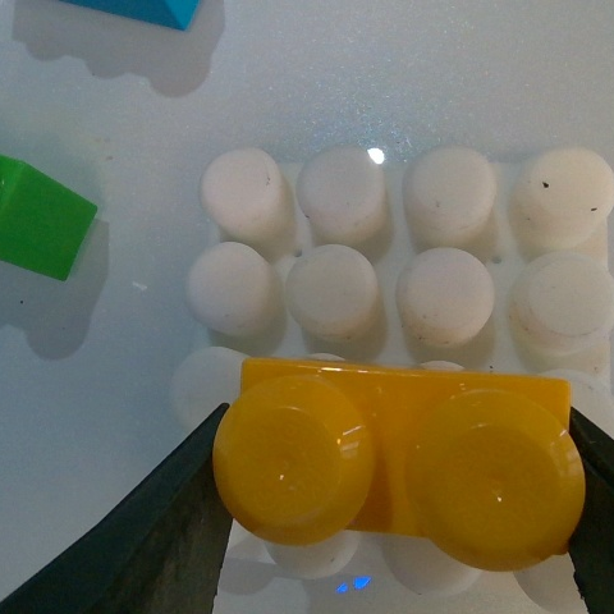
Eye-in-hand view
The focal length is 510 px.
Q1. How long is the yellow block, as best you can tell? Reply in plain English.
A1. Roughly 2 in at its longest.

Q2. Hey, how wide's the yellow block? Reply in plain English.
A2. Somewhere near 1 in.

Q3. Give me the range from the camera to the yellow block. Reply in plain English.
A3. Close to 3 in.

